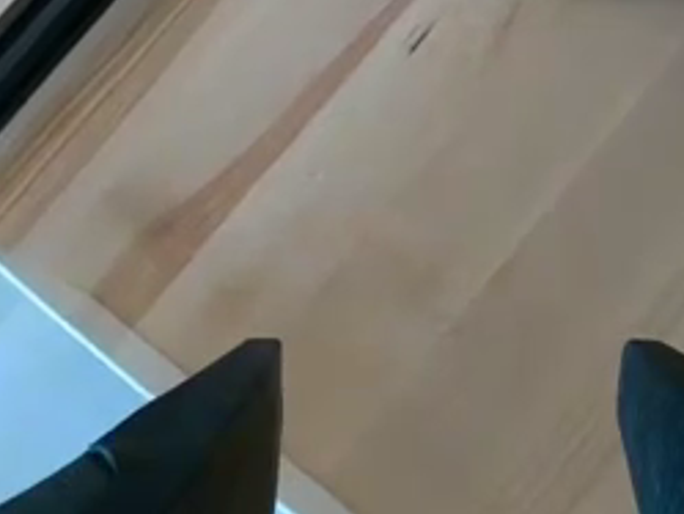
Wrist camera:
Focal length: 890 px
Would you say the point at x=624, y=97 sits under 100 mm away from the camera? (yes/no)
No.

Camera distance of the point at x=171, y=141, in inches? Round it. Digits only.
13

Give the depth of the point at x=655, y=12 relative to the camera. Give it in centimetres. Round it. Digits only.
31

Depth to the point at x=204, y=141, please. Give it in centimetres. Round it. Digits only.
34

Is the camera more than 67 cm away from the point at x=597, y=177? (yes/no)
No.

